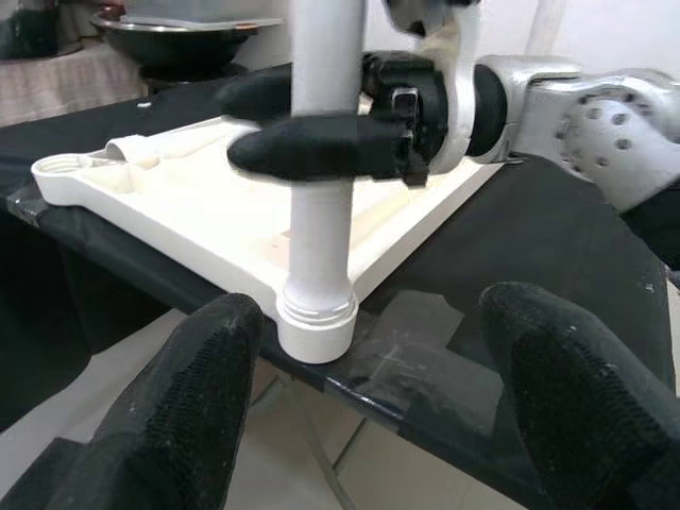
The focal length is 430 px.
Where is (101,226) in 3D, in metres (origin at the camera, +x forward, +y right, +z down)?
(0.415, -0.233, -0.024)

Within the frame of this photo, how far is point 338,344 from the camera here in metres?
0.287

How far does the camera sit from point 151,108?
0.719 metres

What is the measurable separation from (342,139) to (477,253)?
27.7 centimetres

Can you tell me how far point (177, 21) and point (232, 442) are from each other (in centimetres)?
102.0

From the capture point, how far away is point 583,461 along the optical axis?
0.066 m

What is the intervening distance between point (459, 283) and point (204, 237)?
8.61 inches

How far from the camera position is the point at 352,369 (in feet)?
0.963

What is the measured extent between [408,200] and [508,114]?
22.4 centimetres

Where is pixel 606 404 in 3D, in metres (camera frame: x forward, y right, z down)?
(0.063, 0.038, 0.022)

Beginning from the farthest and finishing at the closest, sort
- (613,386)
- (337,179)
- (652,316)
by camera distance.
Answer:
(652,316) → (337,179) → (613,386)

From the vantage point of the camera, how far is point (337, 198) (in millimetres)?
232

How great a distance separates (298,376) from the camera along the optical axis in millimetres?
294

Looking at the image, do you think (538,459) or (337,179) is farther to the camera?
(337,179)

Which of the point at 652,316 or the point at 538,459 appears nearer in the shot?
the point at 538,459

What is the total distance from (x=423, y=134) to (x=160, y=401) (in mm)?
171

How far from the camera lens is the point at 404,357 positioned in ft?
1.000

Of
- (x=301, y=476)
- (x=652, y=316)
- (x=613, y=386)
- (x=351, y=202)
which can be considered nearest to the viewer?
(x=613, y=386)

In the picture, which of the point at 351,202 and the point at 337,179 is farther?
the point at 351,202

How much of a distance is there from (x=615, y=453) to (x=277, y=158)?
150 mm

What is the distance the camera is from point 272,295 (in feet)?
1.010

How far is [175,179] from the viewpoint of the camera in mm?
452

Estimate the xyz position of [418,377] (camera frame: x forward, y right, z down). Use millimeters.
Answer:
(291, 50, 84)
